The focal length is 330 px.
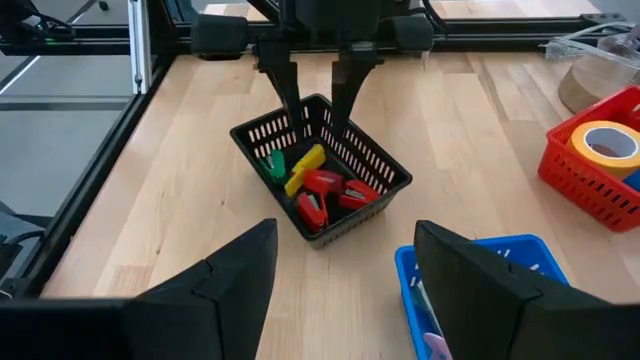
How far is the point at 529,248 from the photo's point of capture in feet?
0.793

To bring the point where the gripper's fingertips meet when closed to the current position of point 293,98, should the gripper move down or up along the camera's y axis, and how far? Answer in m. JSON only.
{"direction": "up", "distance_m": 0.090}

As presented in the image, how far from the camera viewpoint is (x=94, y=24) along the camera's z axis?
1.808 feet

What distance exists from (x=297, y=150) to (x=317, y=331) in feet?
0.643

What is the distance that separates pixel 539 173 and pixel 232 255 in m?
0.369

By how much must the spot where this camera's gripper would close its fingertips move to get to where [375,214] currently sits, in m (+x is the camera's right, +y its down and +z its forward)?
(0.046, 0.016, 0.213)

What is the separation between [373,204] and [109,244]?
252 mm

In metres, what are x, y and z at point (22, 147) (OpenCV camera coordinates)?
(-1.221, -0.133, 1.329)

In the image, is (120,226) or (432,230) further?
(120,226)

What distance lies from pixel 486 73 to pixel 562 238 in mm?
268

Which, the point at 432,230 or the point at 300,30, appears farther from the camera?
the point at 300,30

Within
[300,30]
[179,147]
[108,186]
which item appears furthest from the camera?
[179,147]

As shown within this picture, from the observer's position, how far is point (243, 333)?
72mm

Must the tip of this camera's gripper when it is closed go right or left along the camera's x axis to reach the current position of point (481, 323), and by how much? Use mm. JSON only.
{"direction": "right", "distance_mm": 25}

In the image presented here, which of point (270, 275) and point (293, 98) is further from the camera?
point (293, 98)

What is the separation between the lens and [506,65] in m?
0.478

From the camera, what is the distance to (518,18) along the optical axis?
0.525 metres

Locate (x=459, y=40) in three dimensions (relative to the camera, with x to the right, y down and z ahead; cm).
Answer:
(21.6, -21.4, 49.5)

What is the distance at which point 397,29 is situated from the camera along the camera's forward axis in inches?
10.16

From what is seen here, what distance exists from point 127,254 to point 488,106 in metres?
0.449

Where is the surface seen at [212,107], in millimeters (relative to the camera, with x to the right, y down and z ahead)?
(-143, -97, 436)

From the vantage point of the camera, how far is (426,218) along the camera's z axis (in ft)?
1.044

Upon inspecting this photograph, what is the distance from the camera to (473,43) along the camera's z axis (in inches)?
19.59

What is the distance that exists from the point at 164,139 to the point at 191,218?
0.131 m

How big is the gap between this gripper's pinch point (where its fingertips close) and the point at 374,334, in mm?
179

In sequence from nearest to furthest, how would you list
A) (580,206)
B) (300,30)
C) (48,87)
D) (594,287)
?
(300,30), (594,287), (580,206), (48,87)

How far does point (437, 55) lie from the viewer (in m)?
0.500
